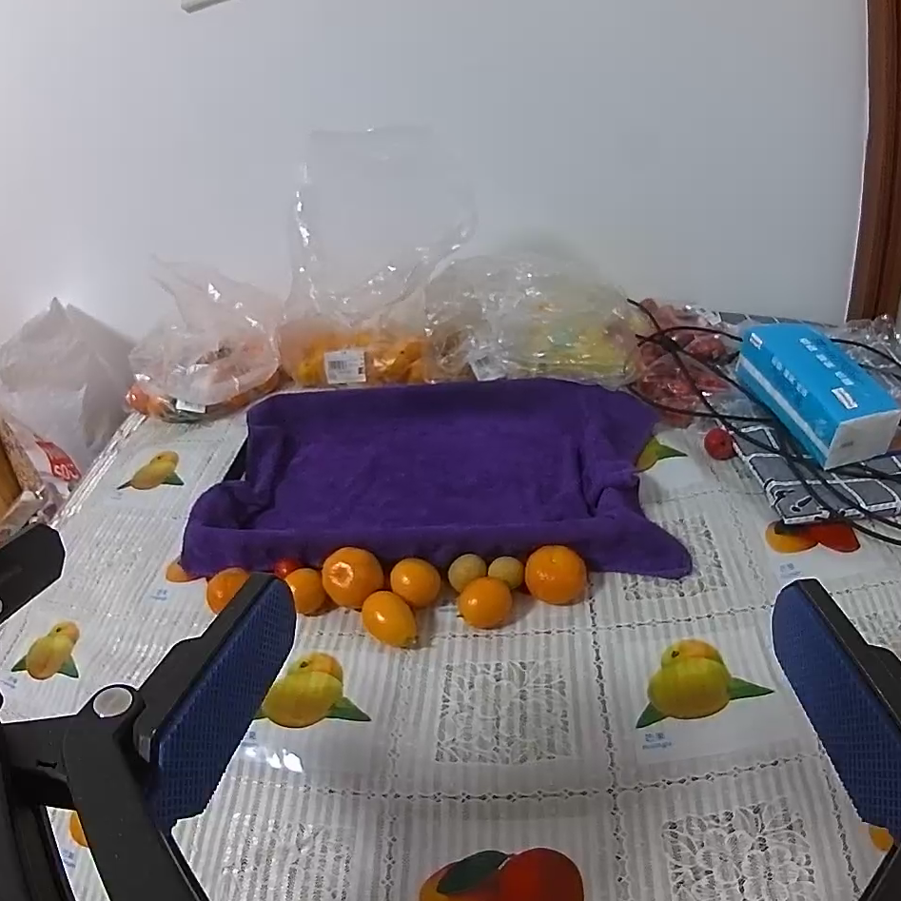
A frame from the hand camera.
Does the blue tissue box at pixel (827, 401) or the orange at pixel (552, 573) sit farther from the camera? blue tissue box
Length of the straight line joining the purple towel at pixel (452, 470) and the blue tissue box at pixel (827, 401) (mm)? 328
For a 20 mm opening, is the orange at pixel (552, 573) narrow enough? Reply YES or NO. NO
